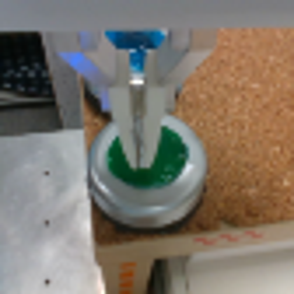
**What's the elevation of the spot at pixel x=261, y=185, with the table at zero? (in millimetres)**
Its height is 0 millimeters.

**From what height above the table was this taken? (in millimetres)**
It's 212 millimeters up.

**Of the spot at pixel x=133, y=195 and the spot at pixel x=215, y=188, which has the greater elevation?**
The spot at pixel x=133, y=195 is higher.

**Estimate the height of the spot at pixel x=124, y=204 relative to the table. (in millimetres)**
Its height is 32 millimeters.

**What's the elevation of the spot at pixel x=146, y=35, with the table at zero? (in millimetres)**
Its height is 46 millimeters.

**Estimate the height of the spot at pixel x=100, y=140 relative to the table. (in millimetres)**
It's 35 millimeters up.

